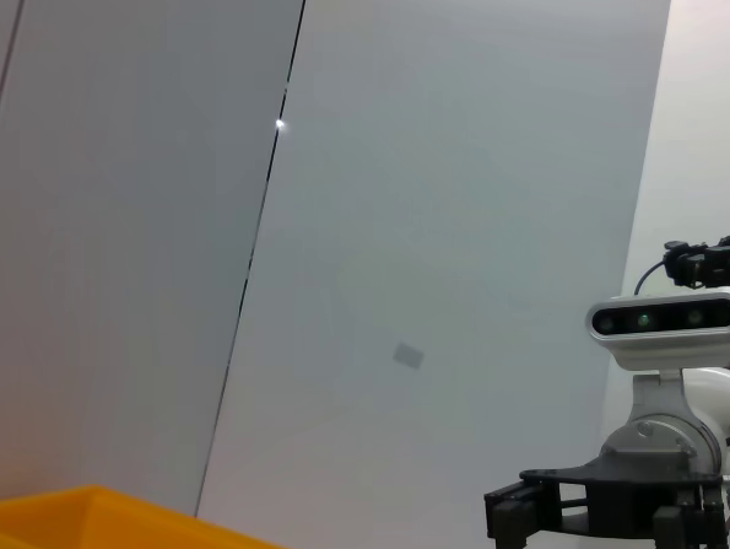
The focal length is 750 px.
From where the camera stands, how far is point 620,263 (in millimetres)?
760

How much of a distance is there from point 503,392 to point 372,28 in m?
0.423

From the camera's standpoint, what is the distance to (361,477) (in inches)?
31.21

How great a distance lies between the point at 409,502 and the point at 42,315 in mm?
425

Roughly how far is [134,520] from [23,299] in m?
0.185

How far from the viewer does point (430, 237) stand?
2.631ft

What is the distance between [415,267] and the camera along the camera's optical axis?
0.803m

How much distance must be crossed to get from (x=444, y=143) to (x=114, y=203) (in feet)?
1.211

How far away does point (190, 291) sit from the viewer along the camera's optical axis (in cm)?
72.4

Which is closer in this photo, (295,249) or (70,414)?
(70,414)

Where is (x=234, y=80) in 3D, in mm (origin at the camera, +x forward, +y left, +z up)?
(734, 127, 190)

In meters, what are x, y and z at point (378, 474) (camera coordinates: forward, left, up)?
(0.789, -0.014, -0.211)

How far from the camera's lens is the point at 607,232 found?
2.512 feet

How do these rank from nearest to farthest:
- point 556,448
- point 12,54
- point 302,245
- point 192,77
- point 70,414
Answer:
1. point 12,54
2. point 70,414
3. point 192,77
4. point 556,448
5. point 302,245

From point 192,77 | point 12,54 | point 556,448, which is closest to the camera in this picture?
point 12,54

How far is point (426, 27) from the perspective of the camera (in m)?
0.824

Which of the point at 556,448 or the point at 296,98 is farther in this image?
the point at 296,98

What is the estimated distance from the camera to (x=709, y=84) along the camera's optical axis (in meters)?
1.371

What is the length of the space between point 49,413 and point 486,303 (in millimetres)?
431

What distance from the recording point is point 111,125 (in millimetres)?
564

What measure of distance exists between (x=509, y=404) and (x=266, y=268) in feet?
0.990

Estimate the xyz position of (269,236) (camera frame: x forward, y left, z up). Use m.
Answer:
(0.839, 0.108, 0.043)

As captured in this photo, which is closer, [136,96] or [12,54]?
[12,54]
